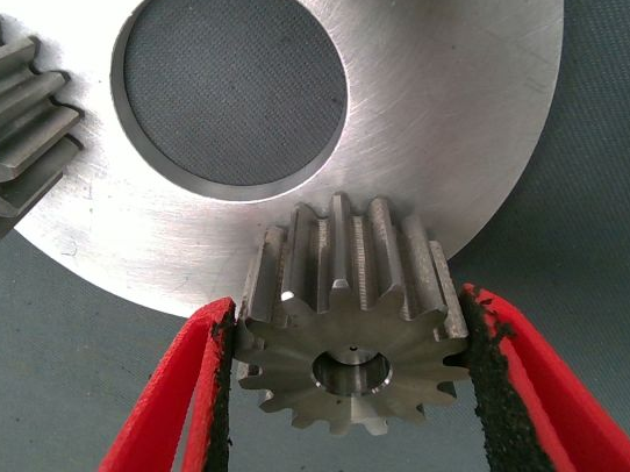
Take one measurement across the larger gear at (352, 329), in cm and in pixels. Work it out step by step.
Physical size: about 4.7 cm
Endpoints: (349, 427), (356, 213)
Size in the image = sqrt((356 - 349)^2 + (427 - 213)^2) = 214 px
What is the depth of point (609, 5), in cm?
9.1
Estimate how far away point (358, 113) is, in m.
0.098
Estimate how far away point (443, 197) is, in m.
0.107
